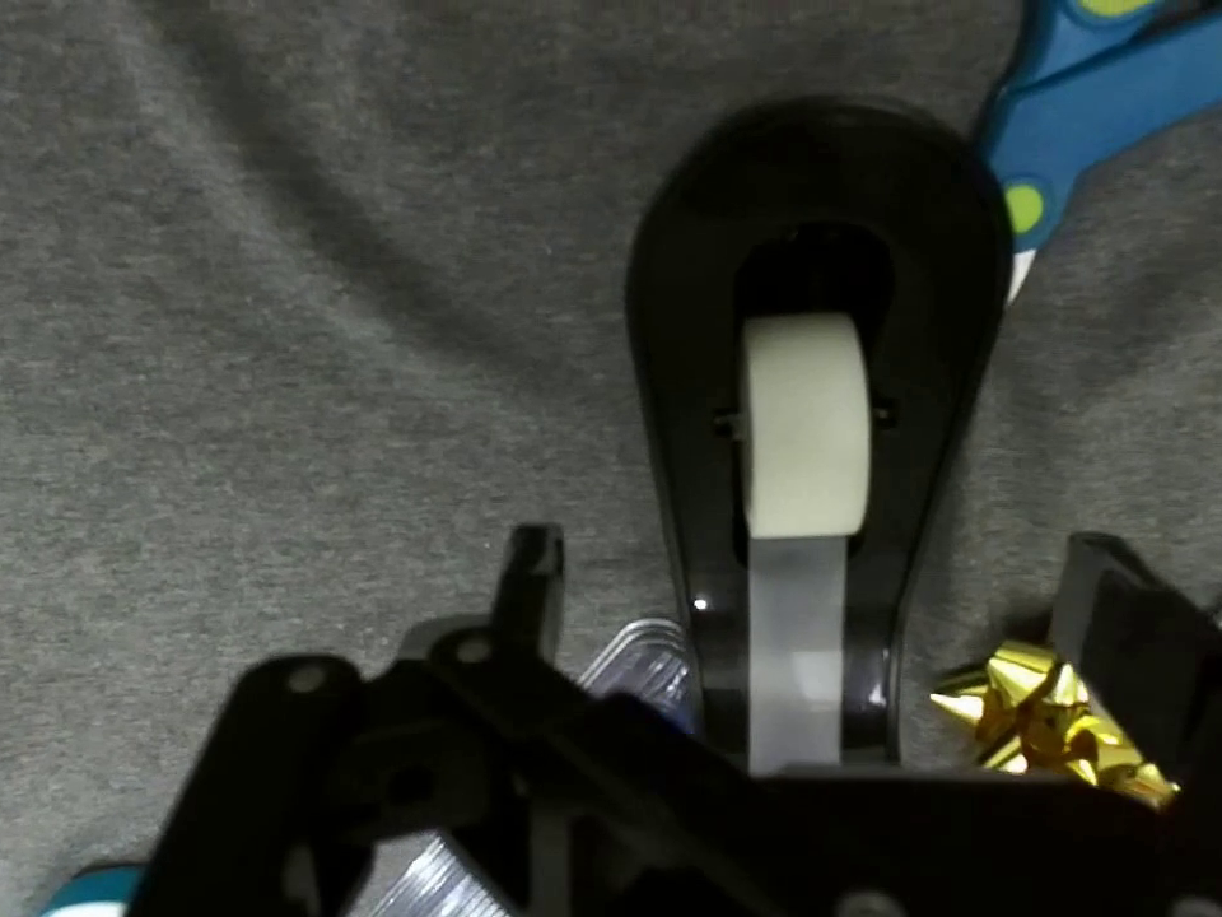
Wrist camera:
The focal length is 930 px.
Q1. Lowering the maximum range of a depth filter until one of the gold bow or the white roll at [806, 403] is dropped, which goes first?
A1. the gold bow

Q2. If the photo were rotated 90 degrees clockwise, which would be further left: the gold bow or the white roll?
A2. the gold bow

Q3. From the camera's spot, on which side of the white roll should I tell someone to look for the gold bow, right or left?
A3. right

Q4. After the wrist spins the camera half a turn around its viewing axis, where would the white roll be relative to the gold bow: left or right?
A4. right

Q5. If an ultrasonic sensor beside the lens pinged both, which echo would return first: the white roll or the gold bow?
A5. the white roll

